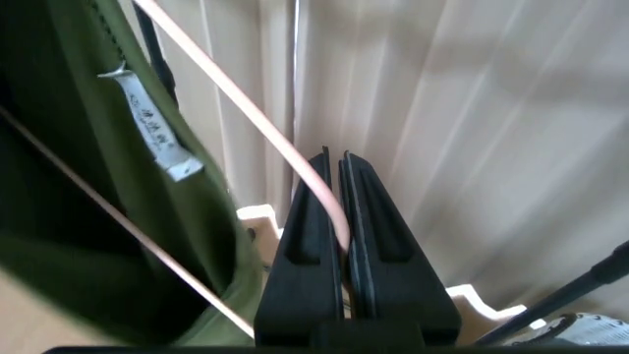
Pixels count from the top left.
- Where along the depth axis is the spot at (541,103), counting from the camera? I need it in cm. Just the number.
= 53.6
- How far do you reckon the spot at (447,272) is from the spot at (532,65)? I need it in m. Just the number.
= 0.762
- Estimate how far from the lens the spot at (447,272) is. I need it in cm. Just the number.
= 106.4
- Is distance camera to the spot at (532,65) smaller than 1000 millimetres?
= Yes
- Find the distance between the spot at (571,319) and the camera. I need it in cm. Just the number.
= 67.1
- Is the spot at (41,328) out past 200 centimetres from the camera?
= No
